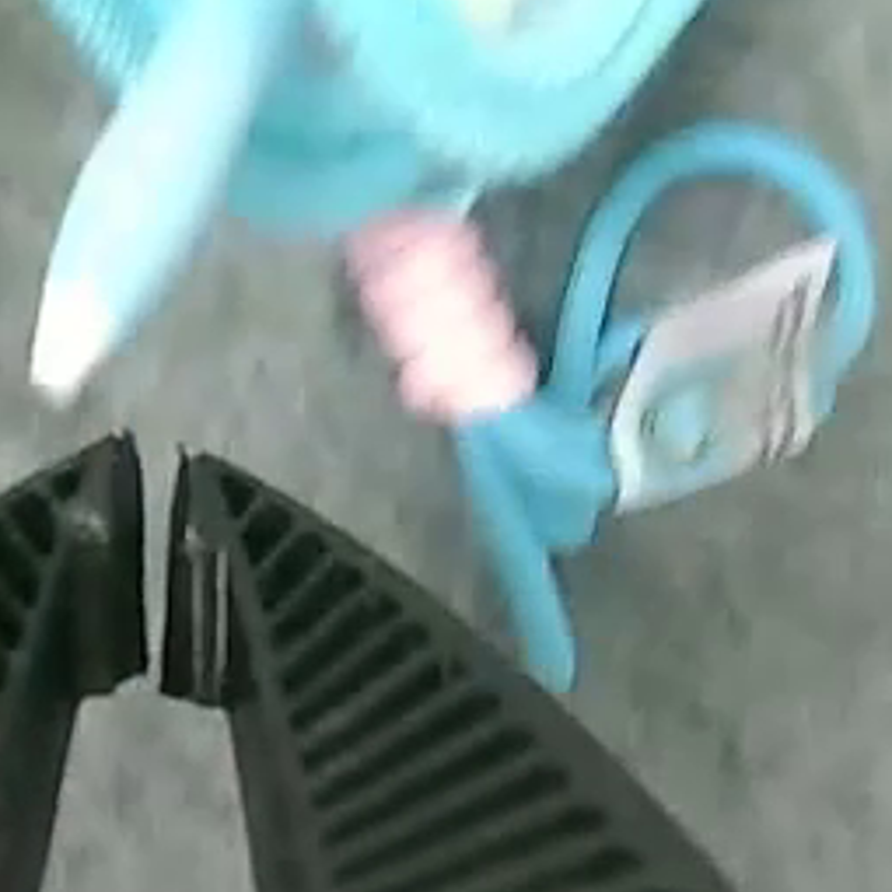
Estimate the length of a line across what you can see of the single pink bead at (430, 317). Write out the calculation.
Physical size ≈ 1.9 cm
Edge pixels: (377, 341), (502, 287)
Size in pixels = √((502 - 377)² + (341 - 287)²) = 136 px
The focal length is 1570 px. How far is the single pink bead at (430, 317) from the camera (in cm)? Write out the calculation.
Distance from the camera = focal length · physical size / size in pixels = 1570 · 1.9 / 136 = 21.9 cm
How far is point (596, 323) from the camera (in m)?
0.225
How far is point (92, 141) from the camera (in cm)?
21.5
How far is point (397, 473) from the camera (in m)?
0.220
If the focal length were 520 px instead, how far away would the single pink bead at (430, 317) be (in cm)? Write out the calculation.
Distance from the camera = focal length · physical size / size in pixels = 520 · 1.9 / 136 = 7.3 cm
